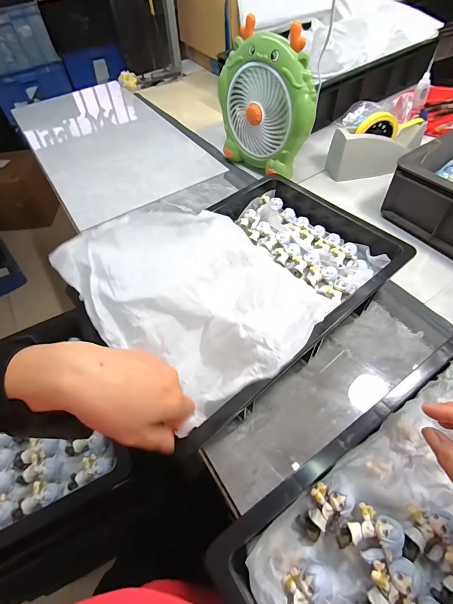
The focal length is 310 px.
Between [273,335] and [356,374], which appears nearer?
[273,335]

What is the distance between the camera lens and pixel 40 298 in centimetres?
161.8

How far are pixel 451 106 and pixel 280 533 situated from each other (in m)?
1.03

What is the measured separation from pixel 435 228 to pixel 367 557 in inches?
19.72

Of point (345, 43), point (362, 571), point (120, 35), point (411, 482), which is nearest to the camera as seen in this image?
point (362, 571)

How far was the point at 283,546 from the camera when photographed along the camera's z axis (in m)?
0.31

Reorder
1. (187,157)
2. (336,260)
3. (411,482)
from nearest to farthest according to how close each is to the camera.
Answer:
(411,482) < (336,260) < (187,157)

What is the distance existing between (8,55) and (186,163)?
1333mm

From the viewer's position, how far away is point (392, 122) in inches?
25.06

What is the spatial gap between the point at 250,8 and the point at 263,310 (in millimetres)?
955

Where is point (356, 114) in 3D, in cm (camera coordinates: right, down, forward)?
(33.1, -47.9, 79.0)

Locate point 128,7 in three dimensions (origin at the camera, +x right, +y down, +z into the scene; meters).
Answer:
(-0.454, -1.367, 1.433)

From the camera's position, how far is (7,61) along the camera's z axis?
1412 mm

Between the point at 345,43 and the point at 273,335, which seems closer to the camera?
the point at 273,335

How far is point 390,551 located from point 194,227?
1.415ft

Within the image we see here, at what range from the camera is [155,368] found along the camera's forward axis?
9.74 inches

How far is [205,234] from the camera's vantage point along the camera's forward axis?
45.5cm

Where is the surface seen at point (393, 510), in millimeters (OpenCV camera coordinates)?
(174, 218, 323)

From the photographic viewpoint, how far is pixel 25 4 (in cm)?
129.9

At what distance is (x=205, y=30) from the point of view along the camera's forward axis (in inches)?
41.15

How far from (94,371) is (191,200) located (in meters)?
0.55

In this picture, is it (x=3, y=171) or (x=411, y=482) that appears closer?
(x=411, y=482)

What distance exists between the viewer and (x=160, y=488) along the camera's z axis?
1.833 ft
